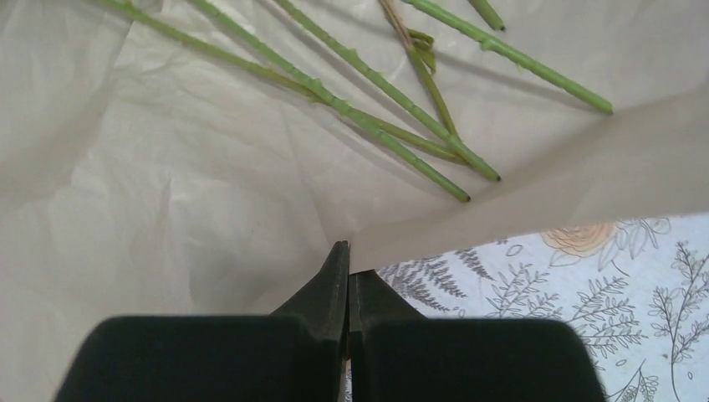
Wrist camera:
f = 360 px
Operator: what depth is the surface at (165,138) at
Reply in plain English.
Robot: The depth of the surface at (165,138) is 20.9 centimeters.
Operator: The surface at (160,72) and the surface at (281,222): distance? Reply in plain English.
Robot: In the real scene, the surface at (160,72) and the surface at (281,222) are separated by 11.1 centimeters, point to point.
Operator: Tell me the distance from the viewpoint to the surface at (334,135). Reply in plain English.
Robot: Seen from the camera, the surface at (334,135) lies at a depth of 19.8 centimeters.
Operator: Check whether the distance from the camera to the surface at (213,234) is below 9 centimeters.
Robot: no
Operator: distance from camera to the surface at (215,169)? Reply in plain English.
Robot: Along the camera's viewing axis, the surface at (215,169) is 20.6 centimeters out.
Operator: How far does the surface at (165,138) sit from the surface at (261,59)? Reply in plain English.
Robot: The surface at (261,59) and the surface at (165,138) are 7.3 centimeters apart.
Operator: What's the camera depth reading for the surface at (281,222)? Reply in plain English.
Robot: The depth of the surface at (281,222) is 20.6 centimeters.
